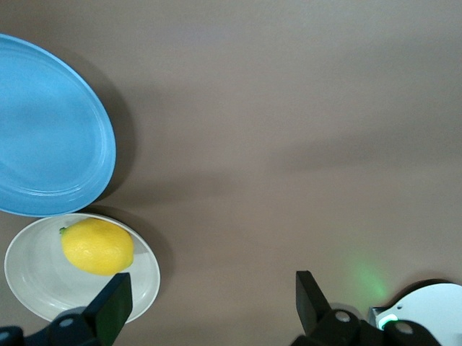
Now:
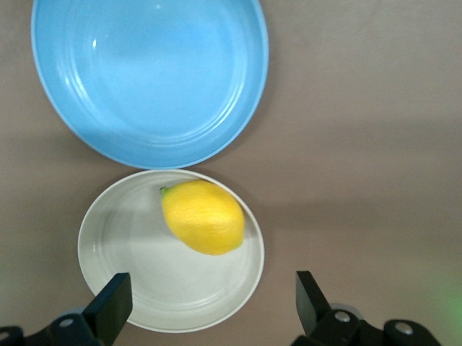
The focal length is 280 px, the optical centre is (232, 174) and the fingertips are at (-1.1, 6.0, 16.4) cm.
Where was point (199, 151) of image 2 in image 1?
[86, 195]
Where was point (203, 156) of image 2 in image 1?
[90, 199]
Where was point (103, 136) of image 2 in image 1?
[1, 196]
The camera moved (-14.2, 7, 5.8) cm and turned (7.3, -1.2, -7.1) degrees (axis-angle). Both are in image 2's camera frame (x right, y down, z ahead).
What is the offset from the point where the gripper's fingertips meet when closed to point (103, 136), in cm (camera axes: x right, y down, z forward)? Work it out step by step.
Match in image 1: (1, 196)
Lens distortion: small
Corrected for the turn = (1, 196) rotated by (-7.3, 1.2, 7.1) degrees = (5, 203)
Disparity in x = 5 − 103 = -98 px
Pixels from centre = 5 − 232 = -227 px
Depth = (focal length × move right − pixels from centre × move ahead) ÷ disparity = (280 × (-14.2) − (-227) × 5.8) ÷ (-98) = (-3976 − (-1316.6)) ÷ (-98) = -2659.4 ÷ (-98) = 27.1 cm
Right of the camera = (x − centre x) × depth ÷ focal length = (103 − 232) × 27.1 ÷ 280 = -12.5 cm
Down from the camera = (y − centre y) × depth ÷ focal length = (136 − 174) × 27.1 ÷ 280 = -3.7 cm
Offset = (right, down, depth) − fingertips = (-12.5, -3.7, 27.1) − (-1.1, 6.0, 16.4) = (-11.4, -9.7, 10.7) cm
Would the fingertips close on that exact spot? no
